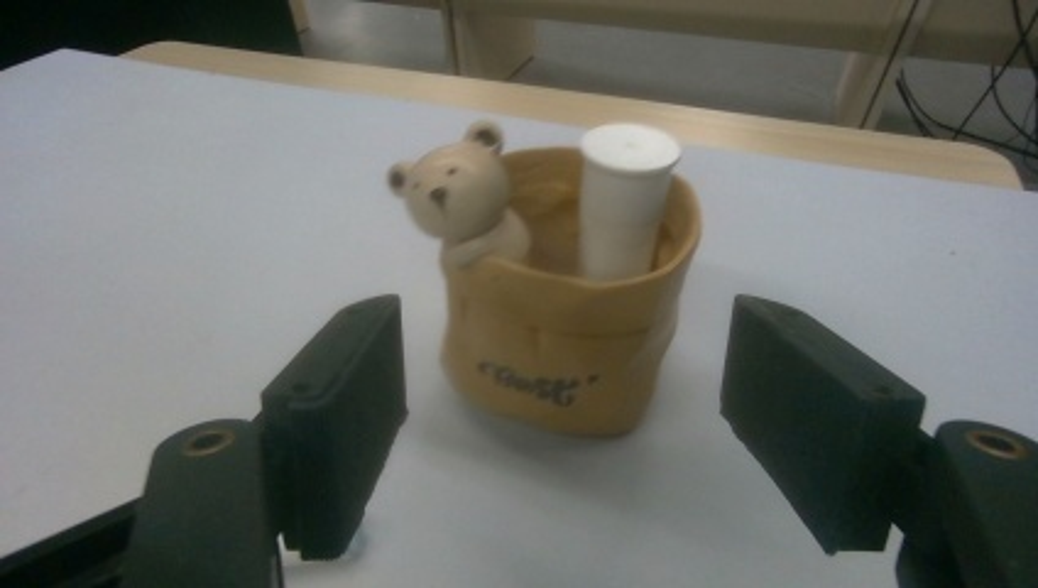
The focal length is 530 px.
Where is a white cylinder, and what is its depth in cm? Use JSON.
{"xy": [632, 153], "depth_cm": 13.9}
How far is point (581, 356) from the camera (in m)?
0.15
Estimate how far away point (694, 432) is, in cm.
19.2
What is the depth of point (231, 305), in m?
0.25
